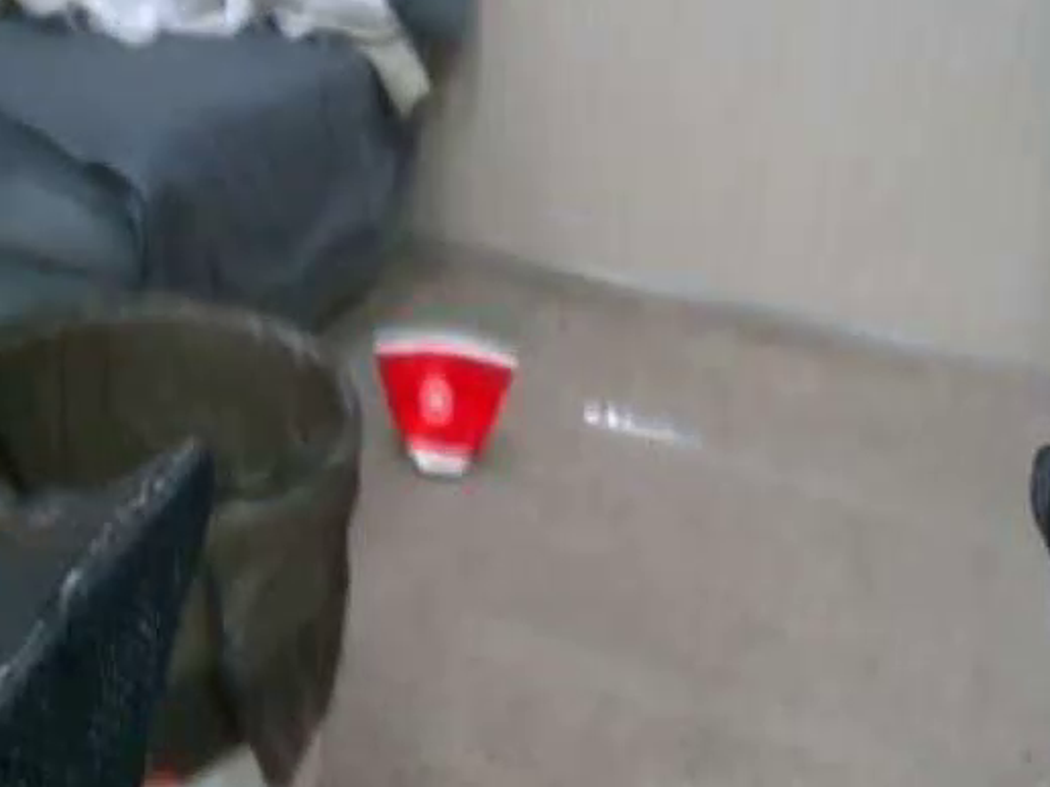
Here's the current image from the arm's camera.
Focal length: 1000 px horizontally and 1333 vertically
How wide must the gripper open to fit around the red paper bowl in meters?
0.121 metres
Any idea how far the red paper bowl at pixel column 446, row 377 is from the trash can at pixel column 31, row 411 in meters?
0.502 metres
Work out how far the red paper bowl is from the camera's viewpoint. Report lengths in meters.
1.069 metres
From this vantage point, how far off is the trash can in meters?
0.630 metres
